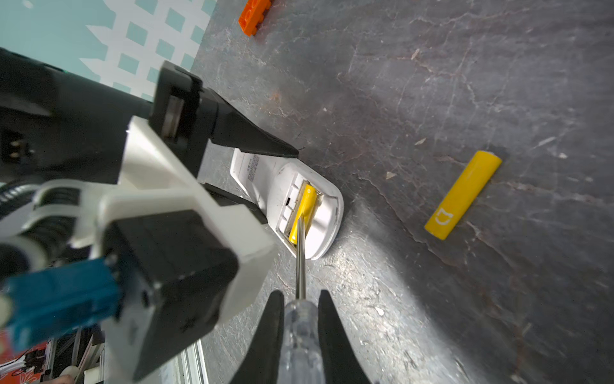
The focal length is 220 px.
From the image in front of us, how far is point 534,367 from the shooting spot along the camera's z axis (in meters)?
0.09

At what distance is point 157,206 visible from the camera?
0.226ft

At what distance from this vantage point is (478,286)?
100mm

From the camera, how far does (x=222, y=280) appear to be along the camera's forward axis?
0.06m

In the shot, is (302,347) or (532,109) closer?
(302,347)

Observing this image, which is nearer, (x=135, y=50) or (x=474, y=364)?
(x=474, y=364)

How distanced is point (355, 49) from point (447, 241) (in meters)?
0.14

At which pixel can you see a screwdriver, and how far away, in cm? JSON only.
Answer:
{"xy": [301, 332], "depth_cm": 7.0}

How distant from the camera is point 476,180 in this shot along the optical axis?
9.9cm

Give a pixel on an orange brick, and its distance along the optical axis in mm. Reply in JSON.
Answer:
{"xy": [253, 16], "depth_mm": 261}

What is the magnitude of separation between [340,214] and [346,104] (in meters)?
0.08

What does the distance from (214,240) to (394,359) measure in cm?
11.8

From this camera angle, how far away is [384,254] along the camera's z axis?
130 mm

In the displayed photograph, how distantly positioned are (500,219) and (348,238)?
7.9 centimetres

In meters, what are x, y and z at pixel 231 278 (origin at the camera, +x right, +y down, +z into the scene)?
(-0.022, 0.027, 0.066)

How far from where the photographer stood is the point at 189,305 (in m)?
0.06

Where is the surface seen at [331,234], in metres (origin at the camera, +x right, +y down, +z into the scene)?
(0.020, 0.032, 0.143)

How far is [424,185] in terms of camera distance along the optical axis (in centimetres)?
12.1

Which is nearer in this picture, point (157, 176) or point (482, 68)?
point (157, 176)
